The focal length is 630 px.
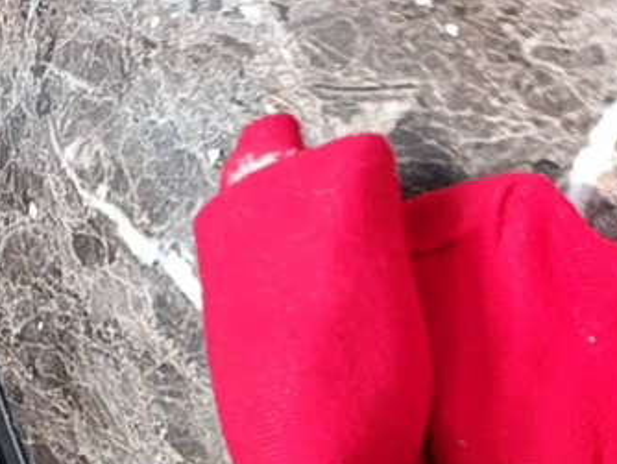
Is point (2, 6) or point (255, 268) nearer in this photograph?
point (255, 268)

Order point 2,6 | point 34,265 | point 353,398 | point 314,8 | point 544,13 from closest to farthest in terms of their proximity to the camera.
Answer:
point 353,398 < point 544,13 < point 314,8 < point 34,265 < point 2,6

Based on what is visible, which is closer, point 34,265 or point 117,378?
point 117,378

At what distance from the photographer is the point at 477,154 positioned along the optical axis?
9.9 centimetres

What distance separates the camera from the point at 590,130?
0.292ft

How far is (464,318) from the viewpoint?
0.086m

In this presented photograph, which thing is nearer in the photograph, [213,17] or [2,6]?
[213,17]

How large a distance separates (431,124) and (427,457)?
0.054 m

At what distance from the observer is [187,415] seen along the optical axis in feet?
0.406

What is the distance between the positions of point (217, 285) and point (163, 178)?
0.187 ft

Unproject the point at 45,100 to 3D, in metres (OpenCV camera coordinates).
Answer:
(-0.079, -0.040, 0.177)

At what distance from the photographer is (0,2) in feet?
0.706

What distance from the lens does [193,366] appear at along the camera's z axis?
4.91 inches

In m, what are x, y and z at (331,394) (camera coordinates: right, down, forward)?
(0.003, 0.019, 0.073)

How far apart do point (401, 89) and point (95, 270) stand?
0.282ft

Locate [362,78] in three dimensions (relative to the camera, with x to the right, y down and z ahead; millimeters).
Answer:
(10, -28, 114)

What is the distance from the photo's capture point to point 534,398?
7.9 centimetres

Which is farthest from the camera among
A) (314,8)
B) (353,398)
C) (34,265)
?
(34,265)

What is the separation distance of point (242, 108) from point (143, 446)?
0.076 m

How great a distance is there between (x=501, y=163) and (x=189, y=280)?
68mm

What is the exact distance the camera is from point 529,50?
9.7 cm

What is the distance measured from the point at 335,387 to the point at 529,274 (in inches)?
1.22

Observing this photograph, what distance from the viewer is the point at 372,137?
8.3 centimetres
